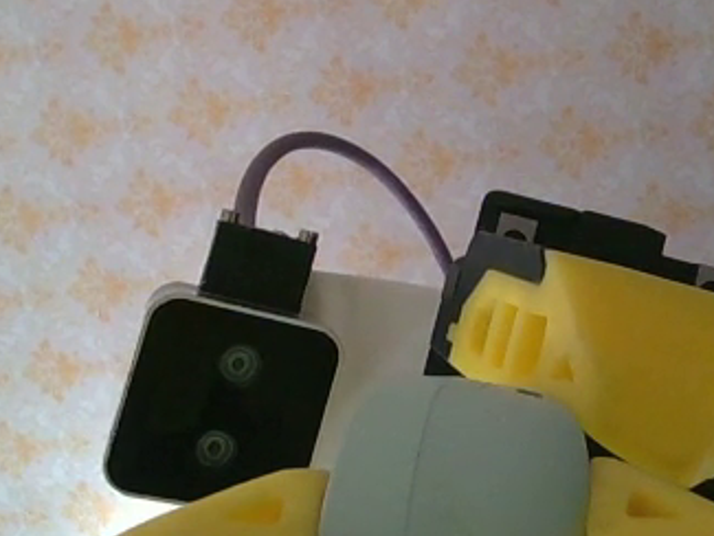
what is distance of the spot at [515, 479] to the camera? 0.078 meters.
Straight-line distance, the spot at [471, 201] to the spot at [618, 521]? 0.649 meters.
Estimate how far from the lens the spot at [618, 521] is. 0.076 meters.
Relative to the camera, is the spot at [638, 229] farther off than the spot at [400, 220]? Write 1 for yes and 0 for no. 0
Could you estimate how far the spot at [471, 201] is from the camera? 0.717 meters.
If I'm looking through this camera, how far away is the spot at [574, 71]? 0.673 meters.
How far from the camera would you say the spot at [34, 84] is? 0.760 meters.
